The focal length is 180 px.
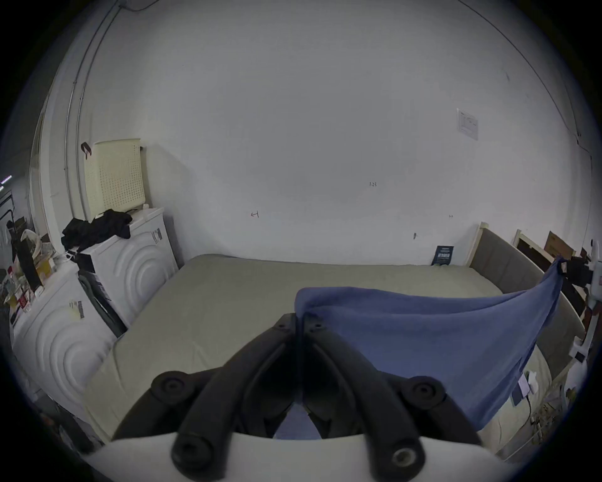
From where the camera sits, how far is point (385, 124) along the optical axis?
0.712m

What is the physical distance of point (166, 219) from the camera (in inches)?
39.92

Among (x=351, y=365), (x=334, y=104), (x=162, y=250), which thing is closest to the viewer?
(x=351, y=365)

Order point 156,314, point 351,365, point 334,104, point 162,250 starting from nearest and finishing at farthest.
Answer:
point 351,365, point 156,314, point 334,104, point 162,250

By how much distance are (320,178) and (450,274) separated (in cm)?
102.1

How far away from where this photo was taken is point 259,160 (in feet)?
2.755

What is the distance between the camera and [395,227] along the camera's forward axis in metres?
0.949

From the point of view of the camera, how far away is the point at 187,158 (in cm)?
83.7

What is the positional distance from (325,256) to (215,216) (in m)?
0.704

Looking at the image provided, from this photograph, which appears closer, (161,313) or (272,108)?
(161,313)

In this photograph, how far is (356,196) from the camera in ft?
2.927

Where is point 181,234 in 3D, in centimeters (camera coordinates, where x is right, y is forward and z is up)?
(-83.2, 105.6, 5.1)

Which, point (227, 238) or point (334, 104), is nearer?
point (334, 104)

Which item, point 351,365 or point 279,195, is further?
point 279,195

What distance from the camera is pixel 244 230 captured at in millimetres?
1014

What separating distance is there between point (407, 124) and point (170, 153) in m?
1.376

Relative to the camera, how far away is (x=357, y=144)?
77.5cm

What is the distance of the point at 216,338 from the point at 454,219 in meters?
1.449

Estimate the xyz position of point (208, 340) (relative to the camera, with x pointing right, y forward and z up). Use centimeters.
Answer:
(-33.1, 51.2, -34.9)

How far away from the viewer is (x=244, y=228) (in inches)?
39.69

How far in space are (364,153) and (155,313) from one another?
1247 millimetres

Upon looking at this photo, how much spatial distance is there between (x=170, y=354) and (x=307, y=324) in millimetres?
664

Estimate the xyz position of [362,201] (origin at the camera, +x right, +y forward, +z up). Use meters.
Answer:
(0.326, 0.899, 0.217)
